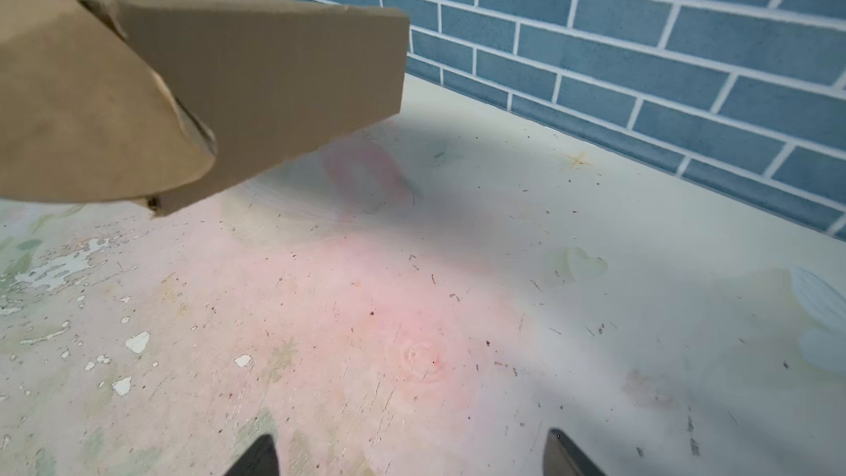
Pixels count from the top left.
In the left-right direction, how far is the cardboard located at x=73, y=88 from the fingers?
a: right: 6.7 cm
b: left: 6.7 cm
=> b: left: 6.7 cm
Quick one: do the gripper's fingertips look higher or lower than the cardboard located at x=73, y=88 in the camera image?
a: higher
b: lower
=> b: lower
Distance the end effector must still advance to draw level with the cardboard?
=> 1.8 cm
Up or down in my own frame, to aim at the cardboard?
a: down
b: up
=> b: up
